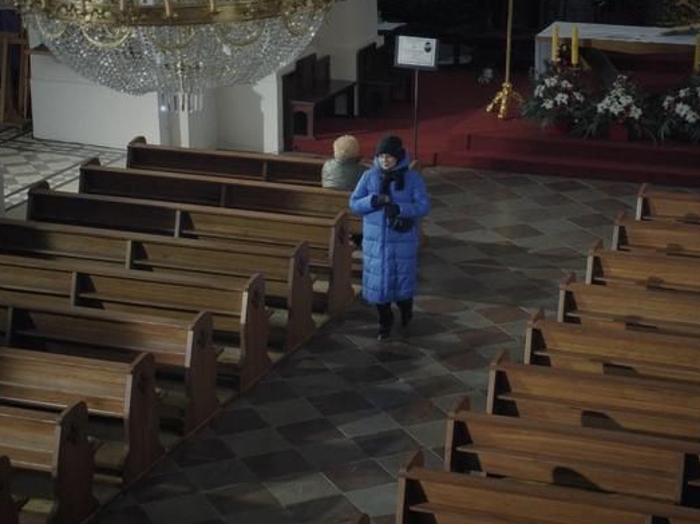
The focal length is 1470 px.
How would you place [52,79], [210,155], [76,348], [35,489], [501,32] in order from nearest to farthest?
[35,489] < [76,348] < [210,155] < [52,79] < [501,32]

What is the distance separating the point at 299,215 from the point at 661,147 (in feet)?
14.7

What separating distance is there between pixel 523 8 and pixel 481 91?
224cm

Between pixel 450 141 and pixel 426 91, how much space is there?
264 cm

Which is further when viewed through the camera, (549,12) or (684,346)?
(549,12)

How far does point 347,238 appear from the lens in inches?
400

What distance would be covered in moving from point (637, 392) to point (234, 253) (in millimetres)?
3228

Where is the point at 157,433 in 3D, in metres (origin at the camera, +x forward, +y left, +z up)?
(7.99, 1.05, -0.93)

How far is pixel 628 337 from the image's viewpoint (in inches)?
309

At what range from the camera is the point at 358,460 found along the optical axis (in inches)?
320

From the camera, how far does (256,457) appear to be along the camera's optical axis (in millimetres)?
8179

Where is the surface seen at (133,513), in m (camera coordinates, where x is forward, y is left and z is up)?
(7.57, 1.11, -1.30)

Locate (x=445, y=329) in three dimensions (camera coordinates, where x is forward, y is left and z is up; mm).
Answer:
(10020, -649, -462)

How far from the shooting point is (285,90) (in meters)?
14.7

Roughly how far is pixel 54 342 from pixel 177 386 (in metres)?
0.75

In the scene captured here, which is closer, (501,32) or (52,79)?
(52,79)

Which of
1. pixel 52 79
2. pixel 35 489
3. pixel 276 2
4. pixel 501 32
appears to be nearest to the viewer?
pixel 276 2

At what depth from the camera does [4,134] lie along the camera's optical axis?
1508cm

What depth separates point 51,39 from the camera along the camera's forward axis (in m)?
6.24

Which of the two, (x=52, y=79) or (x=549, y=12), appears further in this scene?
(x=549, y=12)

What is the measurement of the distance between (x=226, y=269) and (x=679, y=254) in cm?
299

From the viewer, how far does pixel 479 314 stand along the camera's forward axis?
10.3m

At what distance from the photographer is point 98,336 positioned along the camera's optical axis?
825cm
